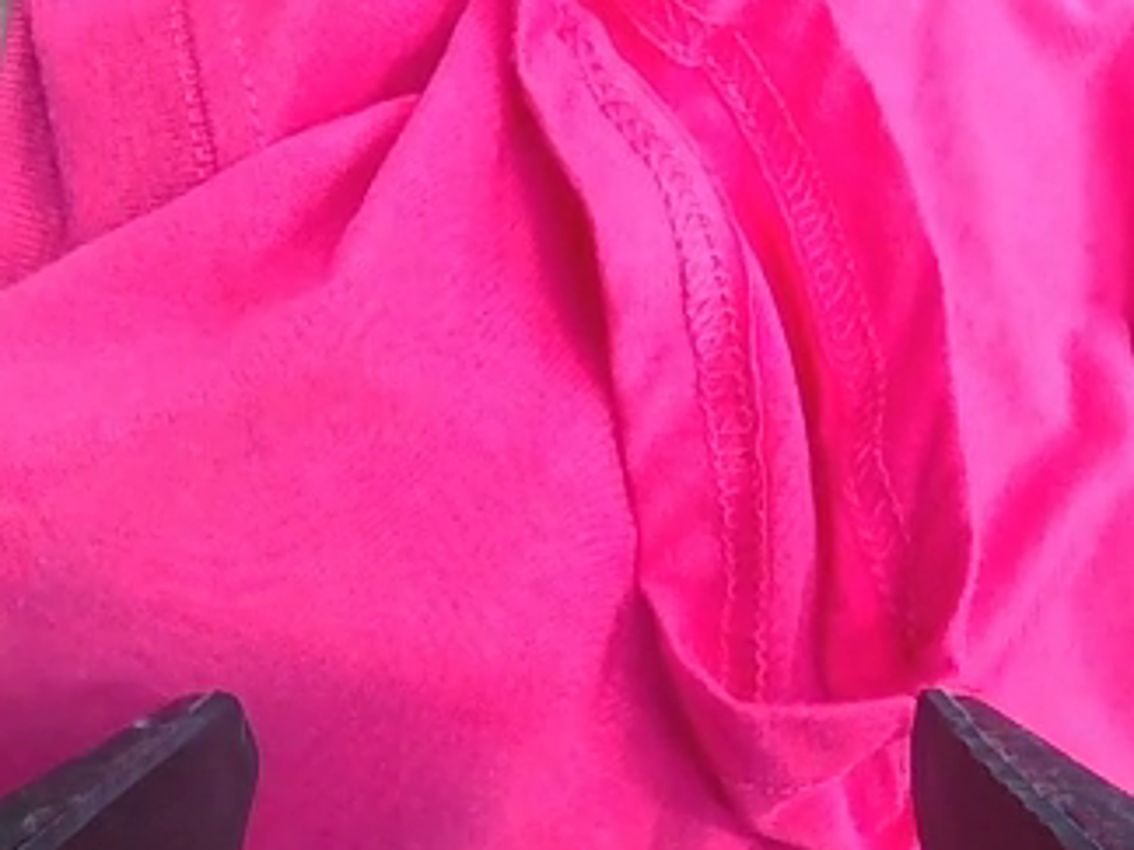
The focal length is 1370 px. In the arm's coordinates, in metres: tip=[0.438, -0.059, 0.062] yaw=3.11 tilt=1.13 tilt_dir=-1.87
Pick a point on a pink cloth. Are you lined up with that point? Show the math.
Pink cloth: pixel (659, 239)
Spot straight below the gripper: (452, 736)
Offset right in the image ≈ 0.029 m
Offset up in the image ≈ 0.072 m
Image right, in the arm's axes = (cos(yaw), sin(yaw)) = (cos(3.11), sin(3.11)) = (-1.000, 0.032)
Image up, in the arm's axes = (-sin(yaw), cos(yaw)) = (-0.032, -1.000)
Move = offset right × image right + offset up × image up = 0.029 × (-1.000, 0.032) + 0.072 × (-0.032, -1.000) = (-0.031, -0.071) m
Goal = tip + move = (0.438, -0.059) + (-0.031, -0.071) = (0.407, -0.130) m
Length of the move = √((-0.031)² + (-0.071)²) = 0.077 m
Lined up (within 0.02 m)? 0.077 ≥ 0.02, so no
